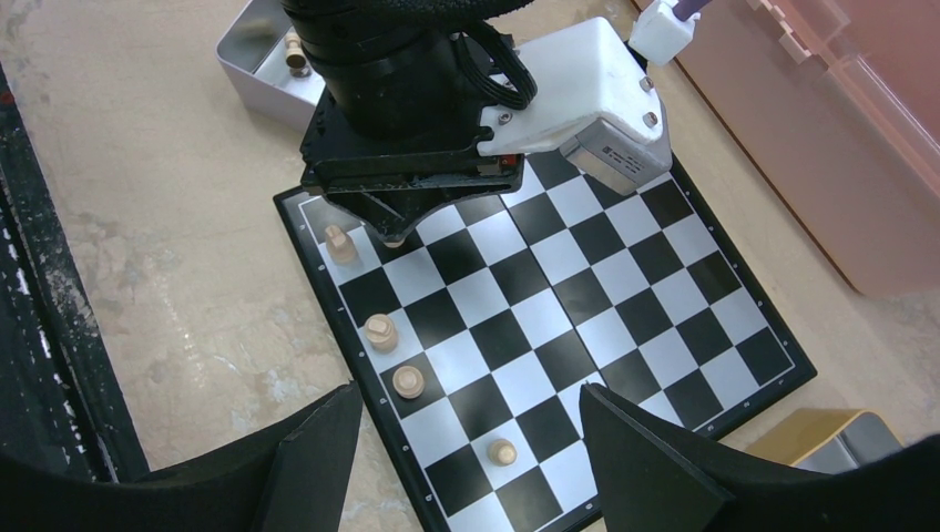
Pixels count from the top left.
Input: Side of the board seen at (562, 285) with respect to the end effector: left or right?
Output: Right
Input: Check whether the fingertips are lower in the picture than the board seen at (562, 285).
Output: Yes
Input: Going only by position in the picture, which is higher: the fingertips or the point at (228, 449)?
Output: The fingertips
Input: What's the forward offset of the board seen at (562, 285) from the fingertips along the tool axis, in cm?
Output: About 15.5 cm
